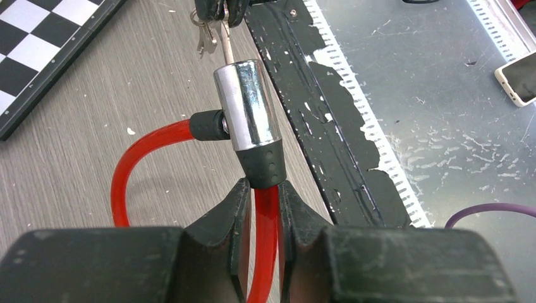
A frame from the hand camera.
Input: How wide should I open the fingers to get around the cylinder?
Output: Approximately 0.022 m
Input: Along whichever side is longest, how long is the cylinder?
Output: Approximately 0.038 m
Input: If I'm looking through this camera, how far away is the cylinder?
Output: Approximately 0.120 m
